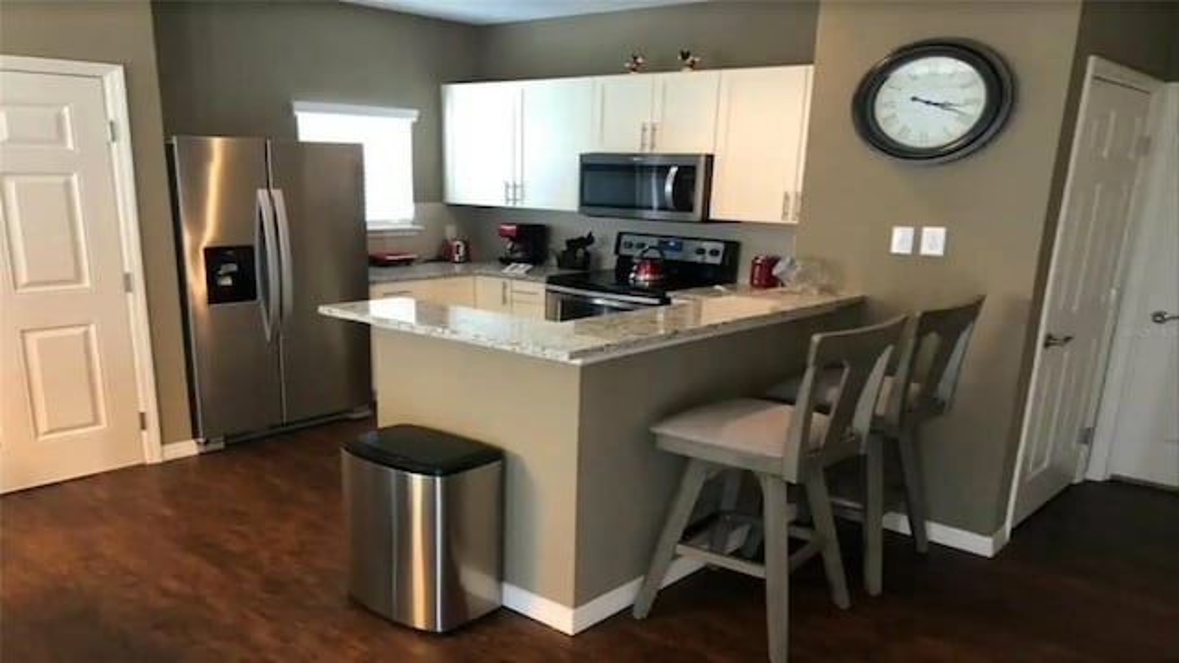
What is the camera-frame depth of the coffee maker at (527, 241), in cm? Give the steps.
Edge pixels: (498, 234), (549, 234)
Actual size across the view ≈ 35.6 cm
Size in the image = 549 − 498 = 51 px
Focal length ≈ 810 px
Depth = focal length × actual size / size in the image = 810 × 35.6 / 51 = 565.4 cm
